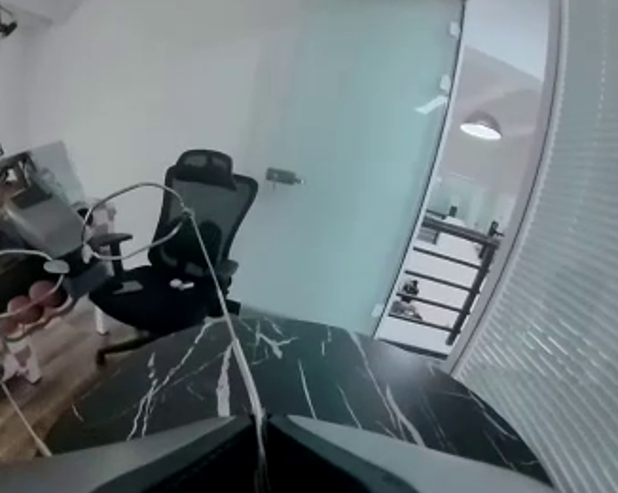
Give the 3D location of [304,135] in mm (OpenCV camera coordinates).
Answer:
(-19, -649, 1640)

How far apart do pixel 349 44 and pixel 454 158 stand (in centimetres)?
105.9

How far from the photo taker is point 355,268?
1.82 m

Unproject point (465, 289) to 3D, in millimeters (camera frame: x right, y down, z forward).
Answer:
(1252, 317, 2163)

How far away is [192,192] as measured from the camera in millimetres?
1406

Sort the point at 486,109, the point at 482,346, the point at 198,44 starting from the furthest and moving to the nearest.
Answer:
the point at 486,109 > the point at 198,44 > the point at 482,346

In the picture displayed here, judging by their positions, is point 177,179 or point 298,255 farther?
point 298,255

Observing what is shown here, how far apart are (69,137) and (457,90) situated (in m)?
2.66

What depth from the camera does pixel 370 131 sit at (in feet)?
5.35

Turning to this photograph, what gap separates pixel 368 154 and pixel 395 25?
810 mm

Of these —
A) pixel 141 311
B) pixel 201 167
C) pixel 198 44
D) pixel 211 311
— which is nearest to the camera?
pixel 141 311

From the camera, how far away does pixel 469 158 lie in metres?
1.99

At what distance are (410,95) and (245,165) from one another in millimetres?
1058

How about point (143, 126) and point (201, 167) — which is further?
point (143, 126)

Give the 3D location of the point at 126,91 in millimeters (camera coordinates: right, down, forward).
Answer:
(-1191, -1081, 1592)

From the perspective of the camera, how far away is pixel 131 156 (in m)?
1.68

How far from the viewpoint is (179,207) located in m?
1.42

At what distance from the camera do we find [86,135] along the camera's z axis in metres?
1.65

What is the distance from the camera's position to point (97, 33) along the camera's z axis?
1.49m

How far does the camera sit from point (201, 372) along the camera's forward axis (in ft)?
1.43

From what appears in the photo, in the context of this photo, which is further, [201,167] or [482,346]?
[201,167]

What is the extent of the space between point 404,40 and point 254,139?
107.2cm

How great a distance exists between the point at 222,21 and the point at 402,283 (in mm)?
2179
